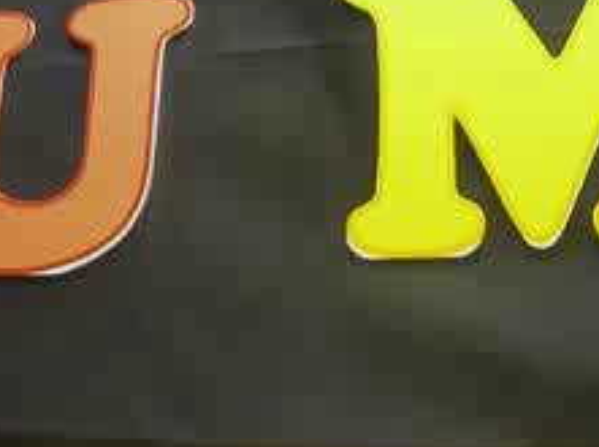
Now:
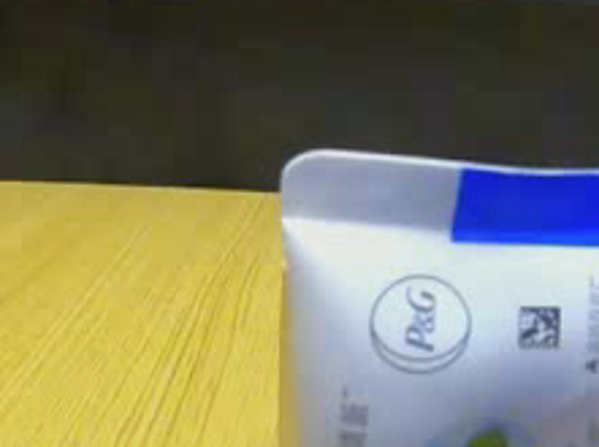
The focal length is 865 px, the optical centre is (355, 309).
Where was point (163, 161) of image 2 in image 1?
out of view
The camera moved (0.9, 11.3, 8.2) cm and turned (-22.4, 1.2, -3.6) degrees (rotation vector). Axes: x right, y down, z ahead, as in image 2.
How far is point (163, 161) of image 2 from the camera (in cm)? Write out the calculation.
Same point in image 1: out of view, so can't triangulate
Estimated depth ≈ 63.4 cm
